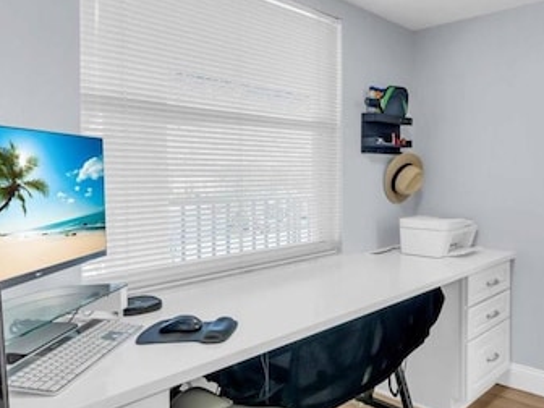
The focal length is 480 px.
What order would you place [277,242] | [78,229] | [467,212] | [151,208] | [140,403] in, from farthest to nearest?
[467,212], [277,242], [151,208], [78,229], [140,403]

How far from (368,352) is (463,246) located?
1.28 metres

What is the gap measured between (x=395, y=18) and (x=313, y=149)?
106 centimetres

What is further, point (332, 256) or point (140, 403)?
point (332, 256)

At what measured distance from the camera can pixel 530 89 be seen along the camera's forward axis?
2525 mm

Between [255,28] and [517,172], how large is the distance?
168 cm

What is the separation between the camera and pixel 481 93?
274 cm

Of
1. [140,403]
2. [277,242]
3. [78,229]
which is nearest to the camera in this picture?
[140,403]

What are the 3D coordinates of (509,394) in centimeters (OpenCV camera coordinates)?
(135, 108, 262)

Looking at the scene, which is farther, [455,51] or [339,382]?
[455,51]

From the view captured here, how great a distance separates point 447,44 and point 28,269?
8.65ft

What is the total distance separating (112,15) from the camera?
1803 millimetres

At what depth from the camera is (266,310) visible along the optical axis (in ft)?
5.48

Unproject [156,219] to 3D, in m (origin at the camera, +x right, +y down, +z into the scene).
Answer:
(-0.44, 0.05, 1.96)

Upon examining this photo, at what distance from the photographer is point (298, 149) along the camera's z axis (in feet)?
8.18

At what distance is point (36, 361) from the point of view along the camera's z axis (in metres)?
1.18

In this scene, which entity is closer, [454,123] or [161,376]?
[161,376]

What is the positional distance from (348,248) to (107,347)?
1.66 metres

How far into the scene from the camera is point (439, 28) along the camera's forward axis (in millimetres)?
2938

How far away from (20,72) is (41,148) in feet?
1.30

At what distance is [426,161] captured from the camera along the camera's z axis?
305 cm

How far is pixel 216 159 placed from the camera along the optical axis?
2.15m

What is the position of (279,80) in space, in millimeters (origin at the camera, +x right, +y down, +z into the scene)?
(46, -618, 2356)
